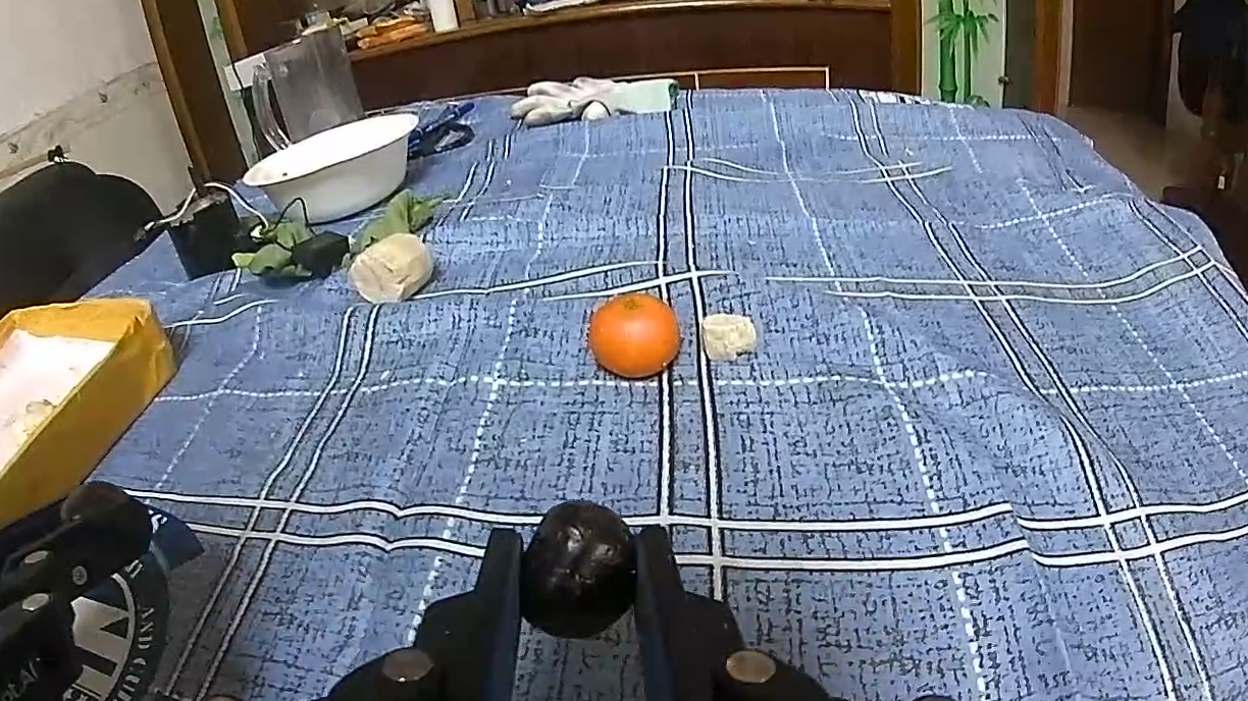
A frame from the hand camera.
<question>Seen from the wrist camera, is moving the white bowl at pixel (351, 167) toward the orange at pixel (633, 337) a move to the right or to the left?</question>
<answer>right</answer>
<question>From the white bowl at pixel (351, 167), is the orange at pixel (633, 337) down or up in the frame?</question>
<answer>down</answer>
<question>Is the white bowl at pixel (351, 167) supposed to come closer to the camera or go farther from the camera to get to the orange at pixel (633, 337)?</question>
<answer>closer</answer>
<question>Is the orange at pixel (633, 337) too wide for fingers limited to a 8 cm opening? Yes or no?</question>
<answer>no</answer>
